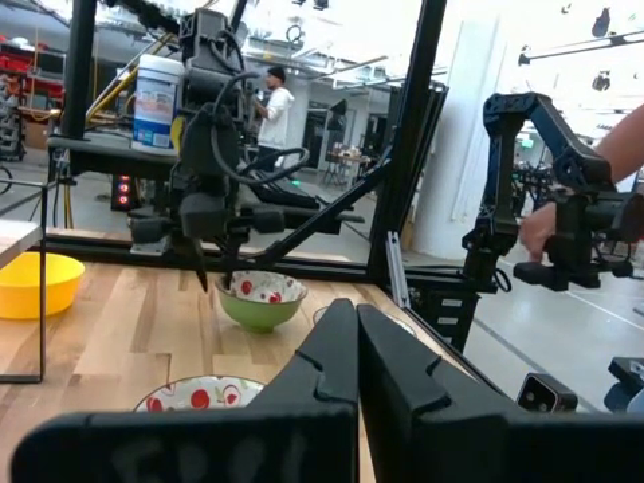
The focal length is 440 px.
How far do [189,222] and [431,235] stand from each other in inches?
129.60

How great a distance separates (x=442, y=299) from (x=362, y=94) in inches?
147.67

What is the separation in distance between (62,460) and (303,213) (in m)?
1.12

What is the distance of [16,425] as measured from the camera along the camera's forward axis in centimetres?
33.2

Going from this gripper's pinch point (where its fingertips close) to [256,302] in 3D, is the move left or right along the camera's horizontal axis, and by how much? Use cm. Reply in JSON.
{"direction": "left", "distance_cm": 9.2}

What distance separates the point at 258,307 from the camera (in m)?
0.55

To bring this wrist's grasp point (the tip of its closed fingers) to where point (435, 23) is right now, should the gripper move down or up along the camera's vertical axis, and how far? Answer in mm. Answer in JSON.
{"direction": "up", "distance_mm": 393}

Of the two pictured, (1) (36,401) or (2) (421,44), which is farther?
(2) (421,44)

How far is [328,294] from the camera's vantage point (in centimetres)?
76.3

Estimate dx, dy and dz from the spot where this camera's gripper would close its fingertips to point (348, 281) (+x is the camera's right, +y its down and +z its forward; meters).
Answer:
(0.041, 0.057, 0.738)

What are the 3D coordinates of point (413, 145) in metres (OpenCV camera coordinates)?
(0.168, -0.175, 0.797)

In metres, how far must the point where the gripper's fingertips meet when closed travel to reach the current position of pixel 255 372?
0.39

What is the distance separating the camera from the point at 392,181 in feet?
2.66

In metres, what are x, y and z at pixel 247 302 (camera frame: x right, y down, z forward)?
(-0.095, 0.078, 0.553)

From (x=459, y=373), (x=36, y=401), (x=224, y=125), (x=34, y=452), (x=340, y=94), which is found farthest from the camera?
(x=340, y=94)

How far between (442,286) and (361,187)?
257 millimetres

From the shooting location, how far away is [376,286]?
846mm

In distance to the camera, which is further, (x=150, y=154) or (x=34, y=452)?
(x=150, y=154)

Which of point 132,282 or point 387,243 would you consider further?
point 387,243

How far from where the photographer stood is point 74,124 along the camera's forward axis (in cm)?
99.2

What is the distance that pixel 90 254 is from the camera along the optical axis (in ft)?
2.36

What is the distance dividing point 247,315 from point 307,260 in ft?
1.07

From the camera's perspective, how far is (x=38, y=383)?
0.39 m

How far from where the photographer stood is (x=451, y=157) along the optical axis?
351.9 centimetres

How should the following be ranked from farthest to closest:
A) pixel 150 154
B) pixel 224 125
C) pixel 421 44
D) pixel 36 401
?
pixel 150 154, pixel 421 44, pixel 224 125, pixel 36 401

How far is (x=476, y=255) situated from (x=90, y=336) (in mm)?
684

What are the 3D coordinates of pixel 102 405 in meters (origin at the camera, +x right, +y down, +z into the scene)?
(-0.193, 0.144, 0.376)
